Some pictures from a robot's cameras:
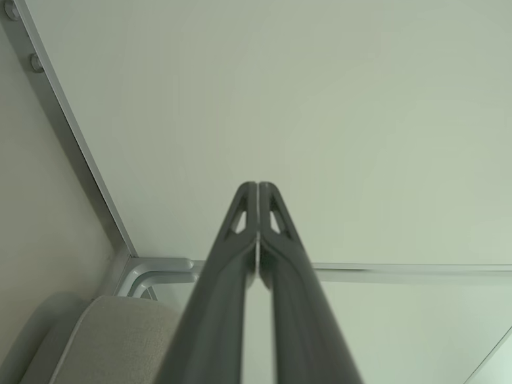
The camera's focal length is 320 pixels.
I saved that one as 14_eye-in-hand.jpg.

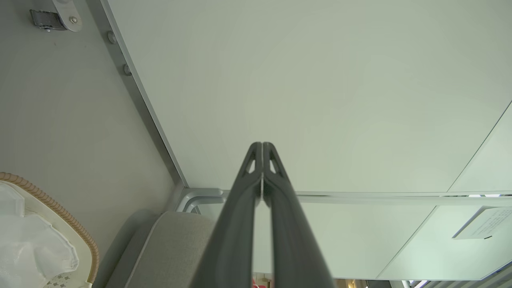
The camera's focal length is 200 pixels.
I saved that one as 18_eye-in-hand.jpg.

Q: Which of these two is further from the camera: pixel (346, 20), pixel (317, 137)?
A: Pixel (317, 137).
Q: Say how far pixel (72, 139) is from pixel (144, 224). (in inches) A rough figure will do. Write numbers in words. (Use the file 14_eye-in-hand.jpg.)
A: Eleven inches.
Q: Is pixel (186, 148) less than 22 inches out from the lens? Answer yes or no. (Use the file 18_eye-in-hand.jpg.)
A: No.
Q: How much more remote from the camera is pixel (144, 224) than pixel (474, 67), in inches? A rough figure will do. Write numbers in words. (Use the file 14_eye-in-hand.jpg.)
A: Twelve inches.
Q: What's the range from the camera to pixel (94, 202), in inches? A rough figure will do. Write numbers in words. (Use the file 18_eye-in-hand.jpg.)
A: Twenty-one inches.
